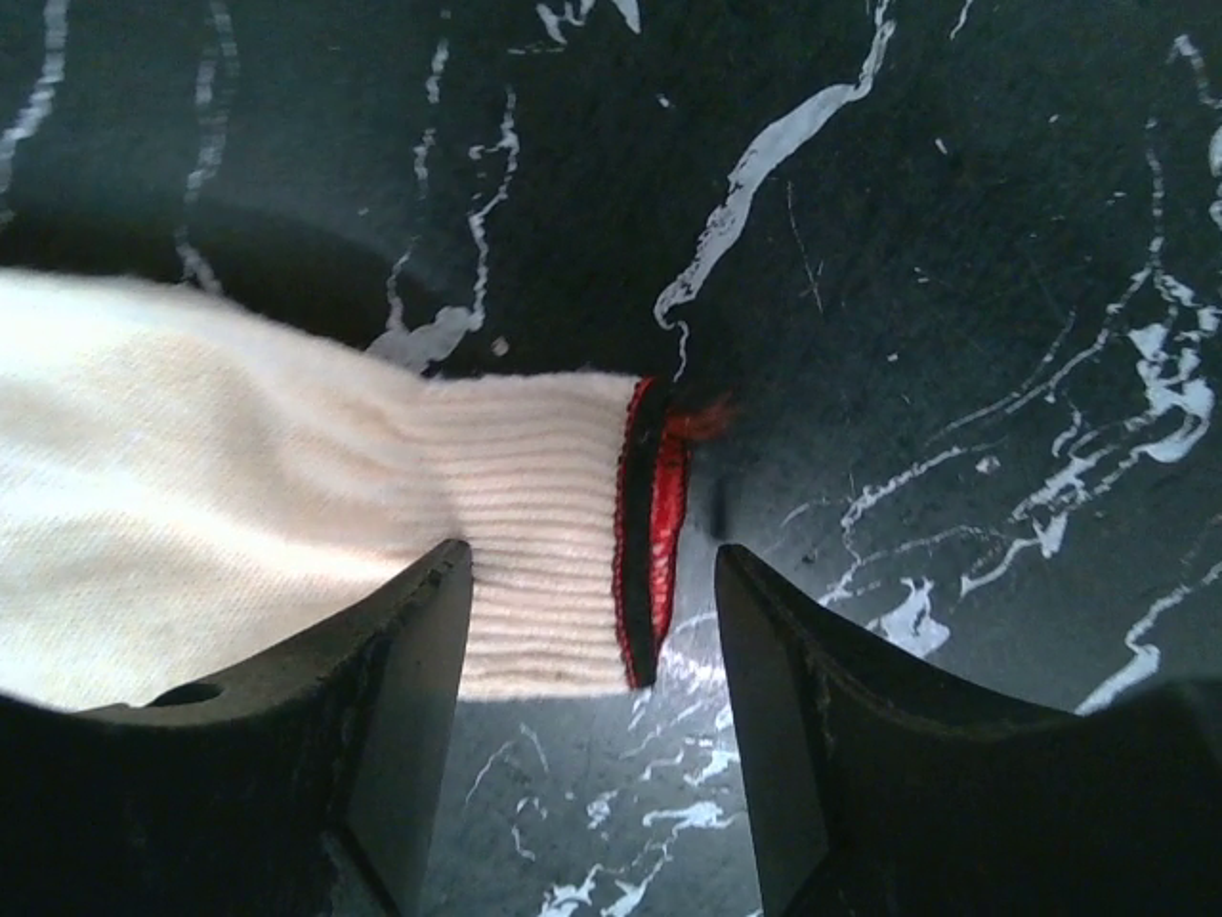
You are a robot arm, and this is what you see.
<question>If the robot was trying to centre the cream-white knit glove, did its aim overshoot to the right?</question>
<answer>yes</answer>
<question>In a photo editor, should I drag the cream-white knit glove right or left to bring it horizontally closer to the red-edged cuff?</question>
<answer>right</answer>
